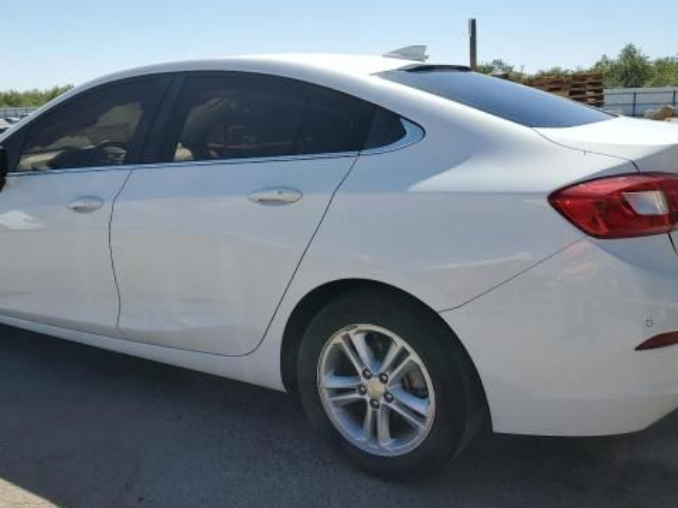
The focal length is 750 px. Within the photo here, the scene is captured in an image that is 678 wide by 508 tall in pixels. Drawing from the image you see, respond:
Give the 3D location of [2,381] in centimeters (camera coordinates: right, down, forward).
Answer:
(-184, 69, 409)

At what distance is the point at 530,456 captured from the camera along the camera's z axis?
3.10 meters

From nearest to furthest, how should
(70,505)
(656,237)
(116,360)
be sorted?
(656,237), (70,505), (116,360)

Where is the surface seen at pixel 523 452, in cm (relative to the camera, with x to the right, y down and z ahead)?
(76, 82, 314)

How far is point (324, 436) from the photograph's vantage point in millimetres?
3060

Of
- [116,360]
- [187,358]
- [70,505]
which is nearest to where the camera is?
[70,505]

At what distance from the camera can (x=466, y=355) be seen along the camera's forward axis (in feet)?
8.63

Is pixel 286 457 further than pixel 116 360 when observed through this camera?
No

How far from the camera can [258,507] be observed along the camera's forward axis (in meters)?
2.80

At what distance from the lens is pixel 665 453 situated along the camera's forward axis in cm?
307

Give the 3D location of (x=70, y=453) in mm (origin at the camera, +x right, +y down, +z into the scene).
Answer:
(-1162, 861, 3255)

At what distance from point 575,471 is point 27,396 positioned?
2.69 metres

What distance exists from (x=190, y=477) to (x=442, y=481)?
1.00m

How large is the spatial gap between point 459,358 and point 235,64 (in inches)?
65.3

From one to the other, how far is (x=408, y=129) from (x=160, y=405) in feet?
6.25

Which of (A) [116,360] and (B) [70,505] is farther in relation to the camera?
(A) [116,360]

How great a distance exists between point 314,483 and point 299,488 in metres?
0.07

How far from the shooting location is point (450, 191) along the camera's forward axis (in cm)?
257

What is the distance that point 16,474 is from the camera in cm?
310

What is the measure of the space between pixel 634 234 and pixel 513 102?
0.89 metres

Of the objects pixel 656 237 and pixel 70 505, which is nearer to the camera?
pixel 656 237

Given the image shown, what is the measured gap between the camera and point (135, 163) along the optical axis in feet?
11.4

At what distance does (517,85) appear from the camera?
3.52 m
